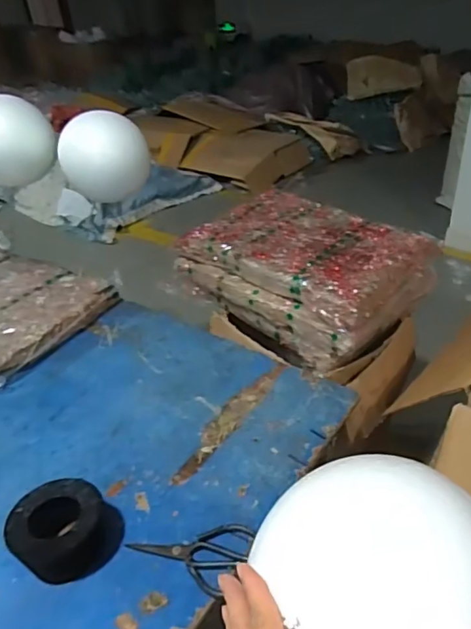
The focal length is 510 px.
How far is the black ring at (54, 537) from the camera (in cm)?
67.6
